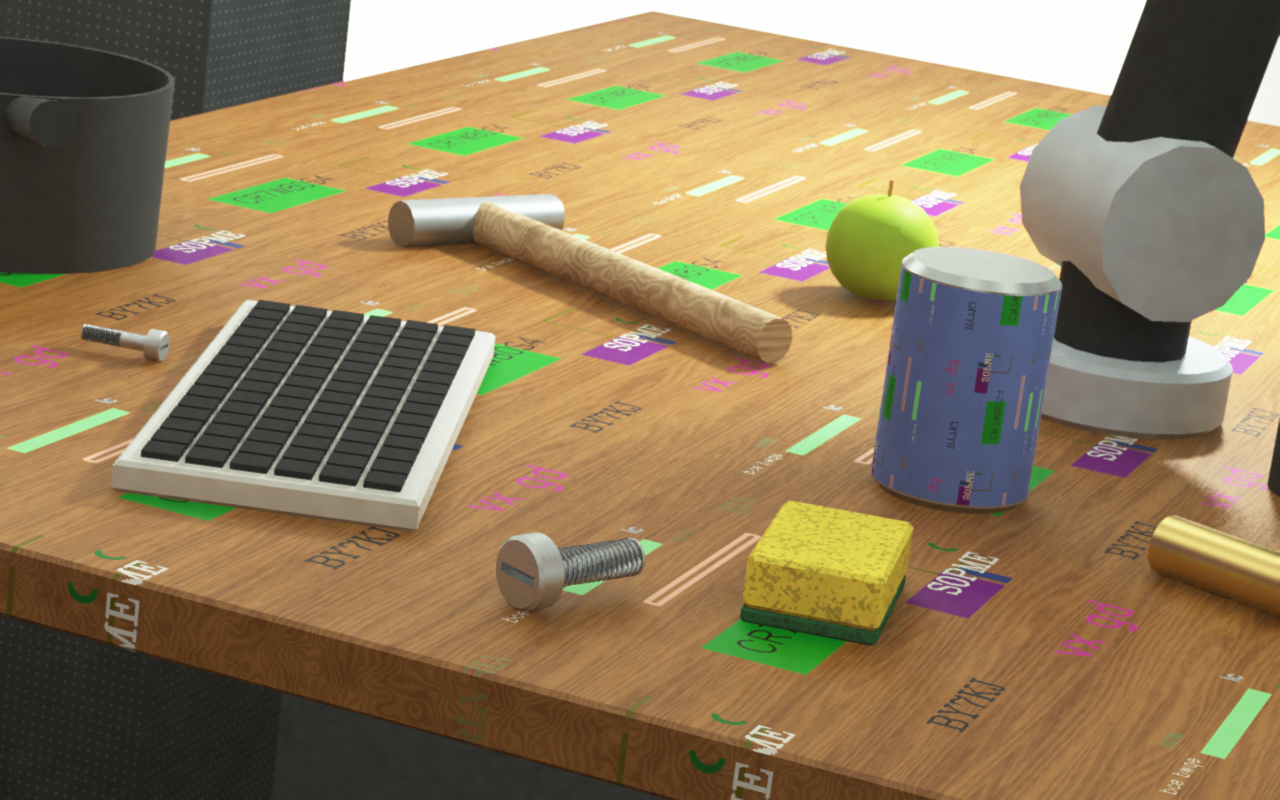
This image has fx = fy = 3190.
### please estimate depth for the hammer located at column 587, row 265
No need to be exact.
1.8 meters

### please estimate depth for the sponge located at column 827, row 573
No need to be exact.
1.3 meters

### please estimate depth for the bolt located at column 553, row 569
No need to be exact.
1.2 meters

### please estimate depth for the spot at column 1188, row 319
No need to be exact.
1.6 meters

